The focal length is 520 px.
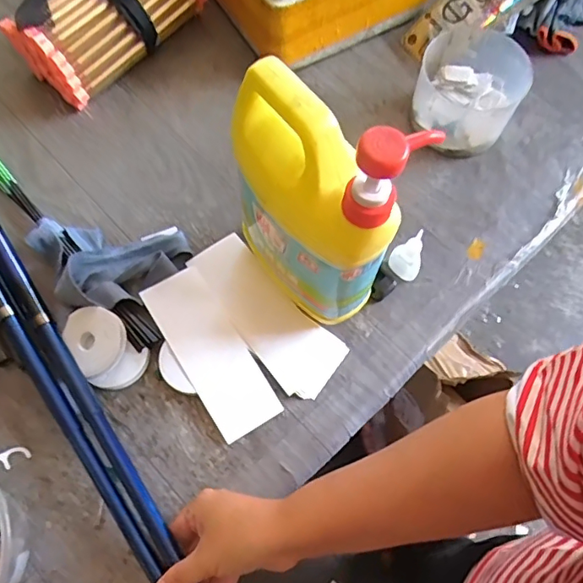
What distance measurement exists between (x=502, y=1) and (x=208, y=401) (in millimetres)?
587

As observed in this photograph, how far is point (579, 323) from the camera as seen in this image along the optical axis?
1.428 metres

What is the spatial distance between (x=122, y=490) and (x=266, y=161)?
0.957ft

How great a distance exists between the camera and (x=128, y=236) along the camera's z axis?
0.554m

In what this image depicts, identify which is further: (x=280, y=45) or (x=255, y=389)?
(x=280, y=45)

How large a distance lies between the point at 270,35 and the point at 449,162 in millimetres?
249

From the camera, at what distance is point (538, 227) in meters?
0.570

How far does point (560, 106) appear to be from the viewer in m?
0.638

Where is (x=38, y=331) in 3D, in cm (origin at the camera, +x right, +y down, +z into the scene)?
(-23.5, 3.8, 48.0)

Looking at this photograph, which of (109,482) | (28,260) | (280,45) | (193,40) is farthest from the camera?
(193,40)

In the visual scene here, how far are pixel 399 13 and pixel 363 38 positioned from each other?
64 mm

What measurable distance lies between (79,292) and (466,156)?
44.2 cm

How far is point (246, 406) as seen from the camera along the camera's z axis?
0.482 metres

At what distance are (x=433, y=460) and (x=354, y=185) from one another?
0.636ft

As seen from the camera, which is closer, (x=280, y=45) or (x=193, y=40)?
(x=280, y=45)

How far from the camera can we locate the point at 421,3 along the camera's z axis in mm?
684

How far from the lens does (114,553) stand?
17.15 inches

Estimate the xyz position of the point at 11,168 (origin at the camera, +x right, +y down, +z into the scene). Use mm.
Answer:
(-312, -136, 584)

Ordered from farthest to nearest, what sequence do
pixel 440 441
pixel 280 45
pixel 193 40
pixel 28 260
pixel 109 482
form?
pixel 193 40
pixel 280 45
pixel 28 260
pixel 109 482
pixel 440 441

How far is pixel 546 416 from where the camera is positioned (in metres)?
0.311

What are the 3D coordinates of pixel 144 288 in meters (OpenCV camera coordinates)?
(-0.148, -0.002, 0.522)

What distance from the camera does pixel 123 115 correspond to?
2.026ft
